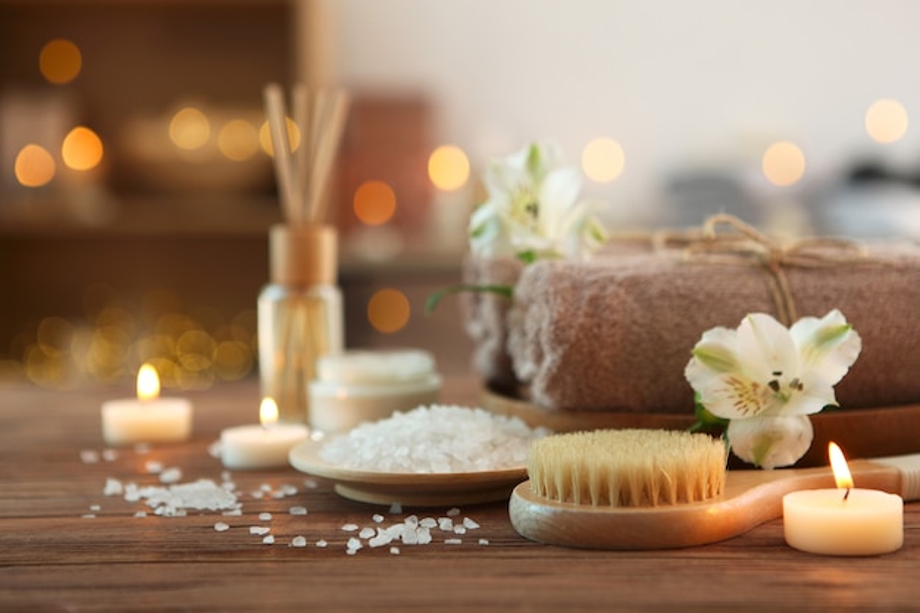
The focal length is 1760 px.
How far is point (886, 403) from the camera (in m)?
0.69
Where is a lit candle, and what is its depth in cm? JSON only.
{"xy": [844, 518], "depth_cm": 58.1}
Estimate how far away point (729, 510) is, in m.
0.59
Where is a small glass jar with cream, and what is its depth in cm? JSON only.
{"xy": [371, 387], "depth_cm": 78.3}
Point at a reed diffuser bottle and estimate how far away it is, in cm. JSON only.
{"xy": [302, 252], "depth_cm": 82.0}
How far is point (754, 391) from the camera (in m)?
0.64
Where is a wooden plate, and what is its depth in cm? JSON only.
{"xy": [407, 481], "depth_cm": 63.2}
